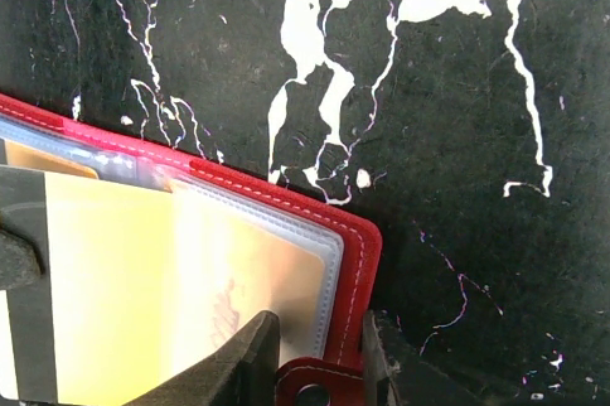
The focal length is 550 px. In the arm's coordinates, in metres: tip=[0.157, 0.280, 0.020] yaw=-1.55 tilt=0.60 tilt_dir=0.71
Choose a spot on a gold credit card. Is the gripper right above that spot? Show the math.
Gold credit card: at (101, 293)
Where the gripper would land: (317, 323)
Gap right in the image ≈ -0.066 m
Gap up in the image ≈ 0.000 m
Image right, in the arm's axes = (cos(yaw), sin(yaw)) = (cos(-1.55), sin(-1.55)) = (0.021, -1.000)
Image up, in the arm's axes = (-sin(yaw), cos(yaw)) = (1.000, 0.021)
Move = gap right × image right + gap up × image up = -0.066 × (0.021, -1.000) + 0.000 × (1.000, 0.021) = (-0.001, 0.066) m
Target = tip + move = (0.157, 0.280) + (-0.001, 0.066) = (0.156, 0.346) m
Length of the move = √((-0.001)² + 0.066²) = 0.066 m
Lined up (within 0.02 m)? 0.066 ≥ 0.02, so no
